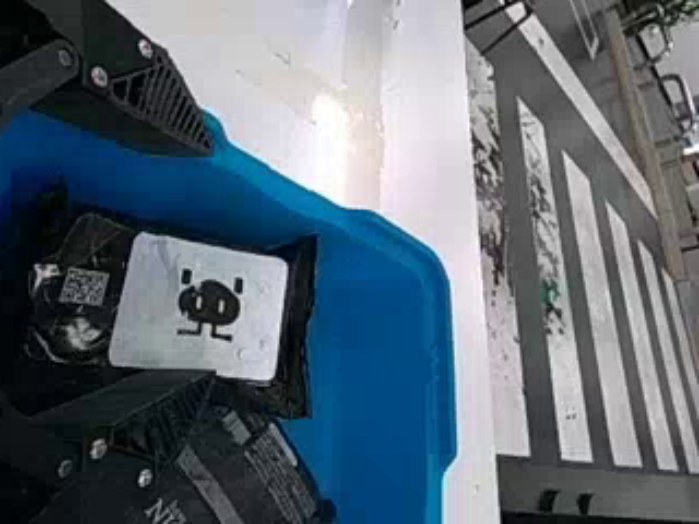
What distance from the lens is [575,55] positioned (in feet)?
15.246

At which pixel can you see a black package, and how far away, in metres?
[202, 304], 0.195 metres

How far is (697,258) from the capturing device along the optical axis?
5558 mm

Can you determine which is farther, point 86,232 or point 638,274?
point 638,274

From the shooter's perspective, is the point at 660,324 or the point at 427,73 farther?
the point at 660,324

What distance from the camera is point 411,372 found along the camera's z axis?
26.8 cm

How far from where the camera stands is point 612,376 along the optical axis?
9.934 feet

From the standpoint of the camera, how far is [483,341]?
45.0 centimetres

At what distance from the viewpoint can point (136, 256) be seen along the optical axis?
0.183m

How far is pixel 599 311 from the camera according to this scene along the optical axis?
3178 millimetres

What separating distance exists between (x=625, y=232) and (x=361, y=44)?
4.665 metres

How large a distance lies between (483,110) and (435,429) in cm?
263.0

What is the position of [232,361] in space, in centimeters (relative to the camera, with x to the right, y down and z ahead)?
(-4.8, 4.1, 19.9)

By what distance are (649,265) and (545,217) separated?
2602 mm

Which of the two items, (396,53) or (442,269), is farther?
(396,53)

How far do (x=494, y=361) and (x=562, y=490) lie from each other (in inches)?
29.12

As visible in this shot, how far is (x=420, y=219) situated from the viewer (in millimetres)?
430

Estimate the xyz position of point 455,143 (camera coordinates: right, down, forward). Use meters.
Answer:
(0.119, -0.133, 0.521)
